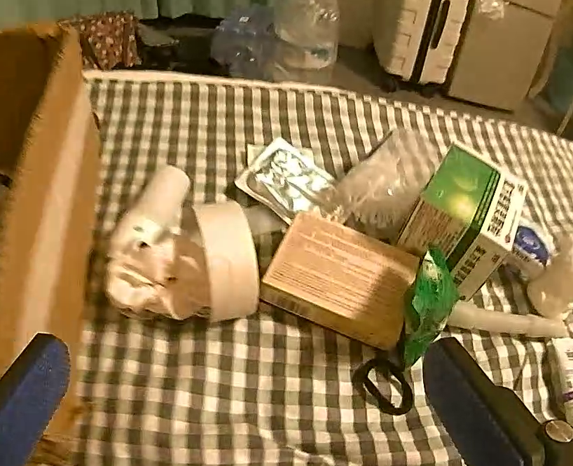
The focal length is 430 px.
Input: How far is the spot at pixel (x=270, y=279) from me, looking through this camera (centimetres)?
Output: 28.7 centimetres
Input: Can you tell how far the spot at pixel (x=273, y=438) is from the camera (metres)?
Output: 0.249 metres
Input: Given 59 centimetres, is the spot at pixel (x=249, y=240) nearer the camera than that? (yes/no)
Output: yes
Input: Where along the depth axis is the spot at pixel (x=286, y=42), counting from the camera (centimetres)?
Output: 141.7 centimetres
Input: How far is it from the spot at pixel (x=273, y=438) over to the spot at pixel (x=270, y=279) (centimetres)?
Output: 10.5 centimetres
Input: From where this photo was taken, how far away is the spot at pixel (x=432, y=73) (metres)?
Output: 1.593 metres
